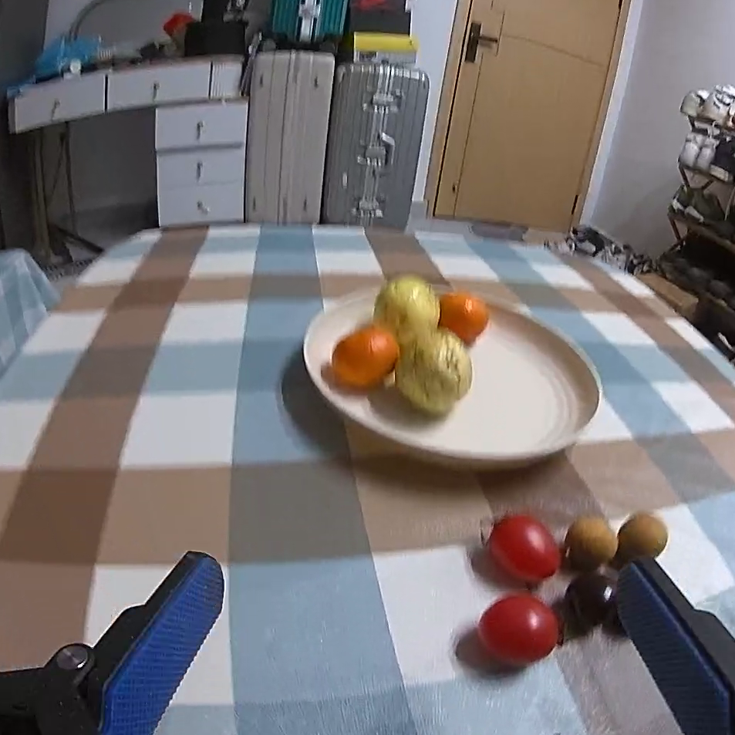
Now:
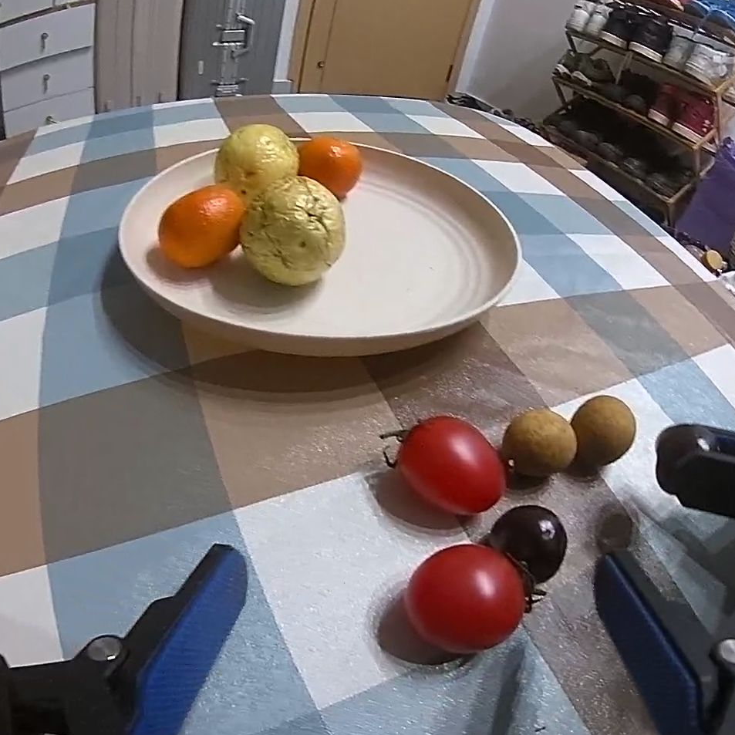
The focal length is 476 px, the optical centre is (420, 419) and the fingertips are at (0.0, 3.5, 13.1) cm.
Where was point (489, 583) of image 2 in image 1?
[535, 620]
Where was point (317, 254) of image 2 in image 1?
[450, 392]
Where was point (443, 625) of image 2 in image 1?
[500, 644]
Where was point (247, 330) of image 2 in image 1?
[394, 439]
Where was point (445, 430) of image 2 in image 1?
[523, 523]
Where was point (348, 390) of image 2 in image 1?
[462, 491]
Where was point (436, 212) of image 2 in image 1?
[543, 361]
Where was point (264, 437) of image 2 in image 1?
[399, 513]
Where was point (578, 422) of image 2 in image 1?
[623, 530]
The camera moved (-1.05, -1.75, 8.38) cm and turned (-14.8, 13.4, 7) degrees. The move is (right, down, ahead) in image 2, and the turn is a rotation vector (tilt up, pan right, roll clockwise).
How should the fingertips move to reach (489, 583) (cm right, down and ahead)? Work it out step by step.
Same point in image 1: (535, 620)
Lens distortion: too large to triangulate
Depth by eye: about 13.1 cm
Right of the camera: about 2.0 cm
Down from the camera: about 4.8 cm
From the fingertips = (right, down, depth) - fingertips = (2.0, 4.8, 13.1) - (0.0, 3.5, 13.1) = (2.0, 1.3, 0.0) cm
Would the fingertips close on that exact spot? maybe
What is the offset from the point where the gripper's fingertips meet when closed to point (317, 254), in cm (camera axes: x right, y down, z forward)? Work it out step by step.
Same point in image 1: (450, 392)
Lens distortion: too large to triangulate
Depth by eye: about 20.6 cm
Right of the camera: about -4.7 cm
Down from the camera: about -7.6 cm
From the fingertips = (right, down, depth) - fingertips = (-4.7, -7.6, 20.6) - (0.0, 3.5, 13.1) = (-4.7, -11.1, 7.5) cm
Would the fingertips close on that exact spot? no
